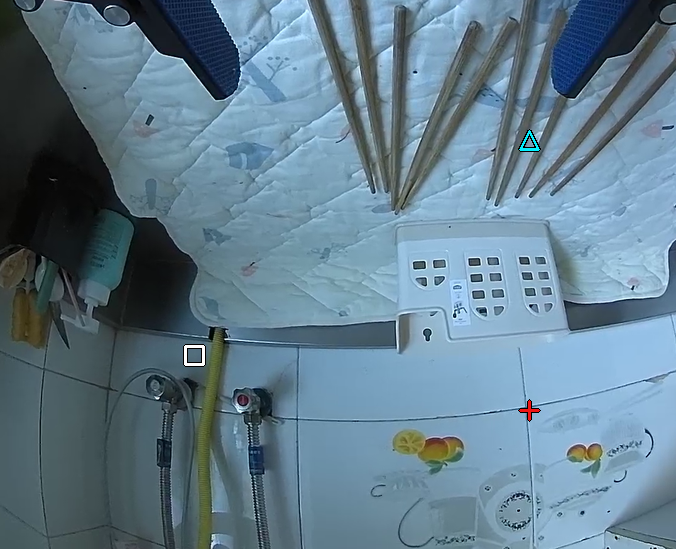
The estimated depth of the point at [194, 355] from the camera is 57.3 centimetres.
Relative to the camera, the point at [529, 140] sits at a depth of 29.5 centimetres.
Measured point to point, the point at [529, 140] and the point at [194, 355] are 54.3 centimetres apart.
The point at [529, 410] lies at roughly 50.6 centimetres from the camera.
